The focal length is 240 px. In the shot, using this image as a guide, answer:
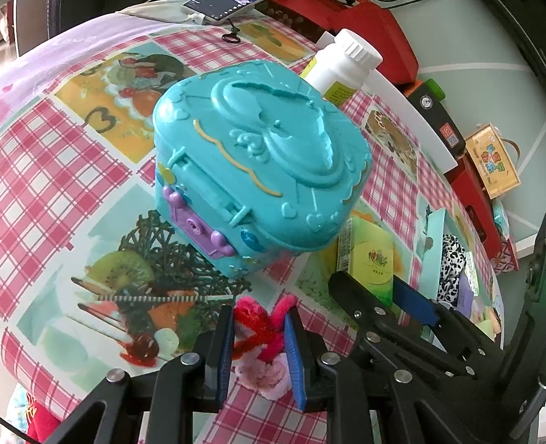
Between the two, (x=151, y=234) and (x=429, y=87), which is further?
(x=429, y=87)

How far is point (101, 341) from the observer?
0.088 metres

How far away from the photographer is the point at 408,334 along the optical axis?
0.094 meters

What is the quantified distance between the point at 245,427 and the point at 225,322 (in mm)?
72

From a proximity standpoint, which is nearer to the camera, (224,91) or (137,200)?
(224,91)

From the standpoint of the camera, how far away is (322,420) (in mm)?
121

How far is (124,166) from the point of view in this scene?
0.133m

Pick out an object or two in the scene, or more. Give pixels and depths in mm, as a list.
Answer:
- pink fuzzy toy [267,351]: 104 mm

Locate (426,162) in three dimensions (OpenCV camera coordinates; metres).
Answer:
(0.282, -0.118, 0.377)

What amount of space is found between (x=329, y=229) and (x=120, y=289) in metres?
0.107

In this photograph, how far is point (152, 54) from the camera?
17.5 cm

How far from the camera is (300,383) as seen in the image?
0.063m

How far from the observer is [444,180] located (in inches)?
15.93

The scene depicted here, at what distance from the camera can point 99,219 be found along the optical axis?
0.377 feet

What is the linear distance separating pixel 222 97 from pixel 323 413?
0.184m

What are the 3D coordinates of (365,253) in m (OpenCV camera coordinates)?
(0.067, 0.021, 0.166)

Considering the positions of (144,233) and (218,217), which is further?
(144,233)

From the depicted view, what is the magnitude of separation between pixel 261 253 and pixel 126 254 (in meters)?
0.082
